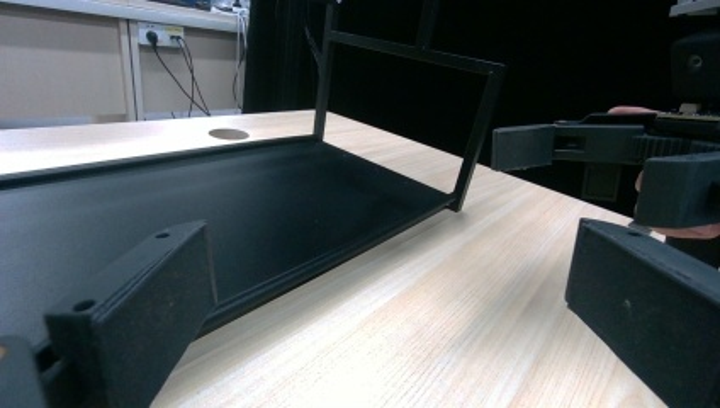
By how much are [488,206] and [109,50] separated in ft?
5.040

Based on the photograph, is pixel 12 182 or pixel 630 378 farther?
pixel 12 182

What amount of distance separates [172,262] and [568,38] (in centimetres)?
102.8

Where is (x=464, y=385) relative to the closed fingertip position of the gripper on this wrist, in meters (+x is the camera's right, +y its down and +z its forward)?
(0.042, 0.082, 0.069)

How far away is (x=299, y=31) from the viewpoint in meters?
1.471

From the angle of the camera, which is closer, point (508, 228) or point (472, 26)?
point (508, 228)

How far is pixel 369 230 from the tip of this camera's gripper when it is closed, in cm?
17.9

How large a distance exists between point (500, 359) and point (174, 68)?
5.673 ft

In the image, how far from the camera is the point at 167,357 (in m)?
0.069

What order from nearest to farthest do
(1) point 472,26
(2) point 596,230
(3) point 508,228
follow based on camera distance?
(2) point 596,230 < (3) point 508,228 < (1) point 472,26

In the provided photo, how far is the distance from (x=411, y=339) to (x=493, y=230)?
0.183 m

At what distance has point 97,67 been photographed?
4.412ft

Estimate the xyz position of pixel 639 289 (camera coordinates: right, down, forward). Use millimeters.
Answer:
(56, 17, 73)

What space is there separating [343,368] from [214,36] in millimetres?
1771

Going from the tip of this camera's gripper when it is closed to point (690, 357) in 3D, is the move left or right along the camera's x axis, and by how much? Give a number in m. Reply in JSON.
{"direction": "right", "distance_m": 0.047}

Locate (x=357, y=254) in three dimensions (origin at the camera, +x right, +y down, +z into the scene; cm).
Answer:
(-0.2, 3.6, 26.7)

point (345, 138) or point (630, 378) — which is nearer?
point (630, 378)

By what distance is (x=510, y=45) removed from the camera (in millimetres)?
954

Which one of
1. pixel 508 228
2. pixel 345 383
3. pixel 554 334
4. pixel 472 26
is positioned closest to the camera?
pixel 345 383

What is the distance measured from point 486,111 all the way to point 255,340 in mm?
264

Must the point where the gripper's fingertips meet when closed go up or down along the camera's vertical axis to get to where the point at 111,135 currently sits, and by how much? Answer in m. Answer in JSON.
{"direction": "up", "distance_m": 0.085}

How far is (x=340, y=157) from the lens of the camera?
1.440 ft

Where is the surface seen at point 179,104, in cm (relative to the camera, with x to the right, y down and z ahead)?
(-80.4, -44.4, 163.2)

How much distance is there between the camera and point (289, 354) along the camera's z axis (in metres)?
0.182

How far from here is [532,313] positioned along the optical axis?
9.56 inches

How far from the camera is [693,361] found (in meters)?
0.062

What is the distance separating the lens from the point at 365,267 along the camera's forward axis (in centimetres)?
26.0
